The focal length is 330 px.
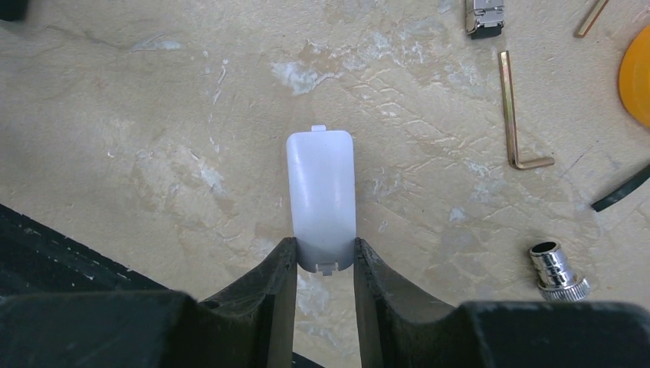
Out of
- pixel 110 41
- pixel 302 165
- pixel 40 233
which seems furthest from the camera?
pixel 40 233

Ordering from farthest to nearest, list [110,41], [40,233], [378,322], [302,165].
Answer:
[40,233] > [110,41] > [302,165] > [378,322]

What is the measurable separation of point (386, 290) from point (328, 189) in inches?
2.52

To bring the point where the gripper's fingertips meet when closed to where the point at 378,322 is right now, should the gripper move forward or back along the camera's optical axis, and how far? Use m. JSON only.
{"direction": "back", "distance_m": 0.079}

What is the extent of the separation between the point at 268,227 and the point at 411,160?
0.278 ft

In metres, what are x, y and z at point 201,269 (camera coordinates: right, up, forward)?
(-0.074, -0.046, 0.190)

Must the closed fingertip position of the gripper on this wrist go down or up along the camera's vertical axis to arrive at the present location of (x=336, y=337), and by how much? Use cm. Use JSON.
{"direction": "down", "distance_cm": 6.4}

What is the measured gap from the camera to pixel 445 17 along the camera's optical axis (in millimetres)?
158

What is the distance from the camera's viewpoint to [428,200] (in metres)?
0.180

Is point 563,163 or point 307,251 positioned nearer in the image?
point 307,251

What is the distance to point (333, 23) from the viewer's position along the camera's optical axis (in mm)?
158

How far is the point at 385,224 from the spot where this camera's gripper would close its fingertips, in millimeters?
48

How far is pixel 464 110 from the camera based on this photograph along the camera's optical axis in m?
0.168

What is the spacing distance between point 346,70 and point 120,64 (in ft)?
0.365

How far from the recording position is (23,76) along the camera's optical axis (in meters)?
0.164

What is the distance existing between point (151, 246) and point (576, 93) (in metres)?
0.240

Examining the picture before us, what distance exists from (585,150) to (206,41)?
201mm

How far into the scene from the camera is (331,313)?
197 millimetres

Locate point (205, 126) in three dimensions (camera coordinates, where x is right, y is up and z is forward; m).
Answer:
(-0.064, 0.032, 0.170)

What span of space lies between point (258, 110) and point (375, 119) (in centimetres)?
6.0

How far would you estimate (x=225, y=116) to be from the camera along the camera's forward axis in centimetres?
16.9

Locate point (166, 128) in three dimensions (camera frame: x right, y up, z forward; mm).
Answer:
(-85, 31, 170)

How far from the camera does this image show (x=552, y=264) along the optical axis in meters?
0.173

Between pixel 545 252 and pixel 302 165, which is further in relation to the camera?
pixel 545 252

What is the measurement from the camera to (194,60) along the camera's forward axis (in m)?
0.162

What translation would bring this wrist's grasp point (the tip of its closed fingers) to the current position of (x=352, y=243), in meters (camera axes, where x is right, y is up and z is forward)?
(0.012, 0.002, 0.000)
